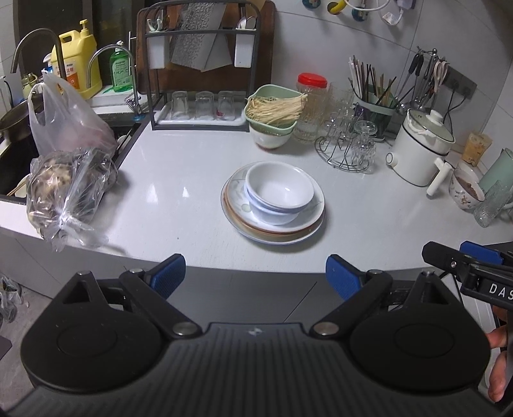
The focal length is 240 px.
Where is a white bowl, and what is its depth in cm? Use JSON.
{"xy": [268, 141], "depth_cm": 58.9}
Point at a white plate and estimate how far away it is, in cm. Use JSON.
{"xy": [236, 196], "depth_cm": 46.3}
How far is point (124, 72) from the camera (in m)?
0.699
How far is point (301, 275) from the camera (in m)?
0.409
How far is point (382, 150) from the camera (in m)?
0.731
